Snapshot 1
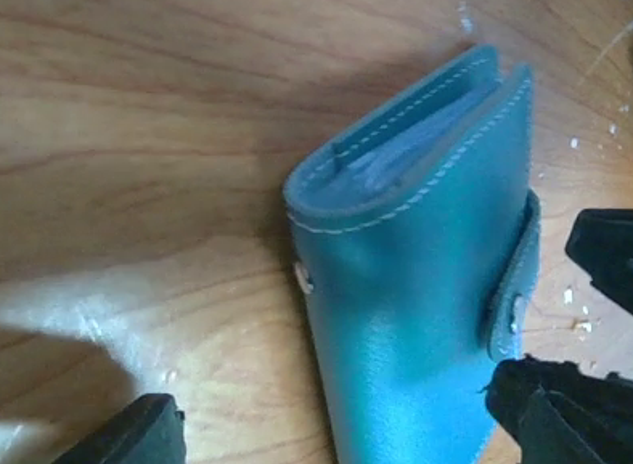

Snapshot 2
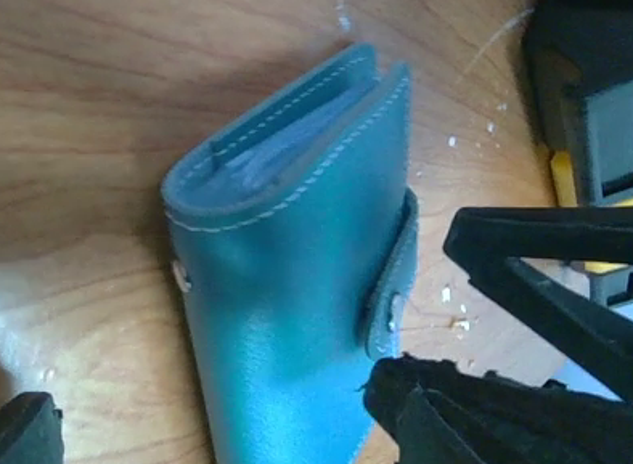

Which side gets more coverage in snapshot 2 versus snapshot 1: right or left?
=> right
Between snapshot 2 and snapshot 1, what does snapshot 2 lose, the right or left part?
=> left
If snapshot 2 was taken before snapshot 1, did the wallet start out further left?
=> yes
